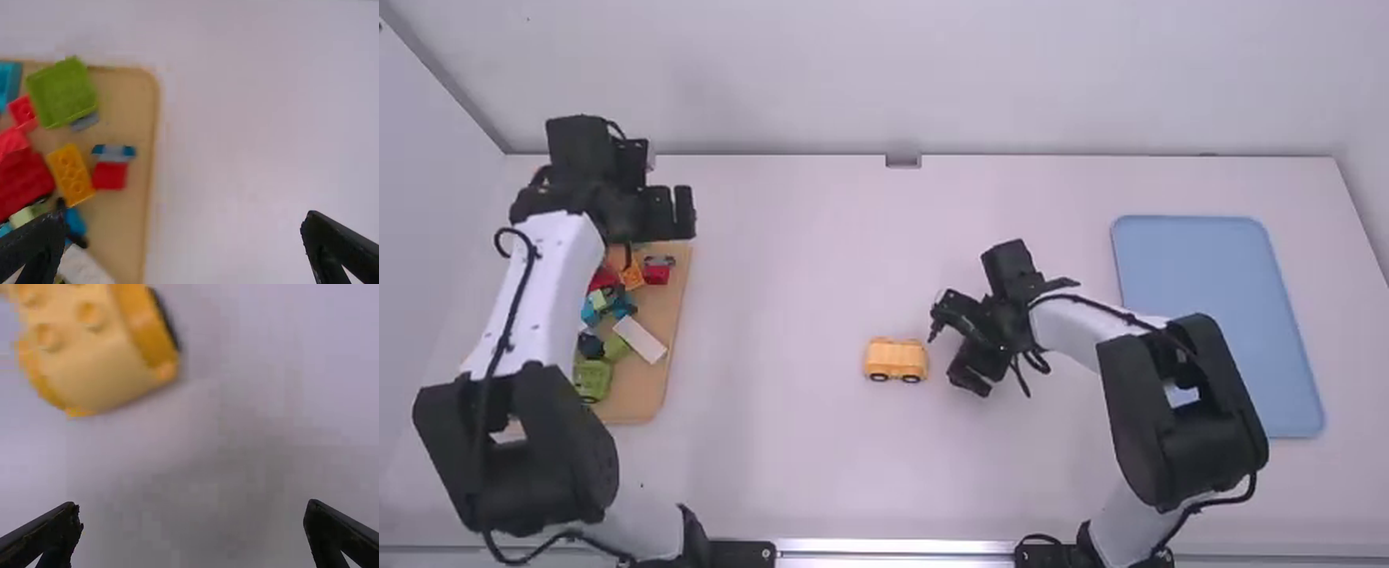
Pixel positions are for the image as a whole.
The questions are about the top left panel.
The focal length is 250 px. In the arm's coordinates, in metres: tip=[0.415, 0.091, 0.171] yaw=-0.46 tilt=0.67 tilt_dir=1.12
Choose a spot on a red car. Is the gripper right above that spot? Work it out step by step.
Red car: pixel (12, 190)
Where the gripper would land: (184, 200)
Offset right in the picture ≈ -0.183 m
Offset up in the picture ≈ 0.014 m
Picture right, in the arm's axes = (cos(yaw), sin(yaw)) = (cos(-0.46), sin(-0.46)) = (0.896, -0.444)
Picture up, in the arm's axes = (-sin(yaw), cos(yaw)) = (0.444, 0.896)
Move = offset right * picture right + offset up * picture up = -0.183 * (0.896, -0.444) + 0.014 * (0.444, 0.896) = (-0.158, 0.094) m
Goal = tip + move = (0.415, 0.091) + (-0.158, 0.094) = (0.257, 0.185) m
Length of the move = sqrt((-0.158)^2 + 0.094^2) = 0.184 m
Lined up (within 0.02 m)? 0.184 >= 0.02, so no
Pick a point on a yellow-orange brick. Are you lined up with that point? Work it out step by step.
Yellow-orange brick: pixel (72, 173)
Where the gripper would land: (184, 200)
Offset right in the picture ≈ -0.123 m
Offset up in the picture ≈ 0.032 m
Picture right, in the arm's axes = (cos(yaw), sin(yaw)) = (cos(-0.46), sin(-0.46)) = (0.896, -0.444)
Picture up, in the arm's axes = (-sin(yaw), cos(yaw)) = (0.444, 0.896)
Move = offset right * picture right + offset up * picture up = -0.123 * (0.896, -0.444) + 0.032 * (0.444, 0.896) = (-0.096, 0.083) m
Goal = tip + move = (0.415, 0.091) + (-0.096, 0.083) = (0.319, 0.174) m
Length of the move = sqrt((-0.096)^2 + 0.083^2) = 0.127 m
Lined up (within 0.02 m)? 0.127 >= 0.02, so no
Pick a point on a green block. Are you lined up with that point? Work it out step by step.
Green block: pixel (63, 93)
Where the gripper would land: (184, 200)
Offset right in the picture ≈ -0.139 m
Offset up in the picture ≈ 0.123 m
Picture right, in the arm's axes = (cos(yaw), sin(yaw)) = (cos(-0.46), sin(-0.46)) = (0.896, -0.444)
Picture up, in the arm's axes = (-sin(yaw), cos(yaw)) = (0.444, 0.896)
Move = offset right * picture right + offset up * picture up = -0.139 * (0.896, -0.444) + 0.123 * (0.444, 0.896) = (-0.070, 0.172) m
Goal = tip + move = (0.415, 0.091) + (-0.070, 0.172) = (0.345, 0.263) m
Length of the move = sqrt((-0.070)^2 + 0.172^2) = 0.186 m
Lined up (within 0.02 m)? 0.186 >= 0.02, so no
